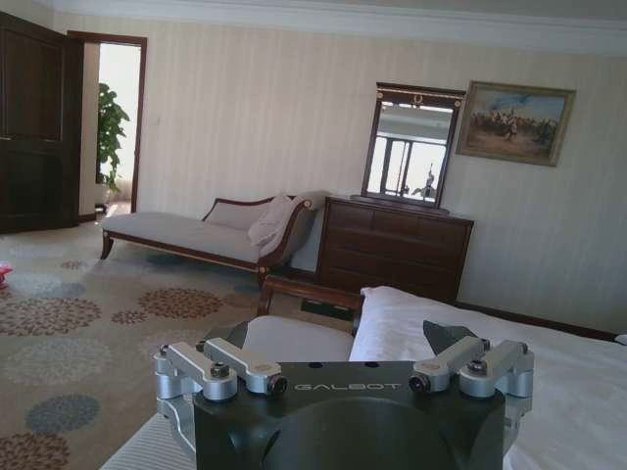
Is it the spot at 449,180 or the spot at 114,197 that's closer to the camera? spot at 449,180
Is the spot at 516,68 nearer than 6.3 ft to the camera or not? True or false? False.
What depth does the camera see the spot at 62,43 at? [feet] Digits only. 12.7
Checking: how far is the spot at 449,180 from the spot at 503,166? [feet] Digits only. 1.5
How far from the camera would you say the spot at 244,49 is? [feet] Digits only. 11.9
Measure the straight-line distance from the spot at 274,52 to the spot at 114,197. [feet] Digits only. 10.5
At what distance from the camera does the spot at 274,52 appear? [feet] Digits only. 11.7
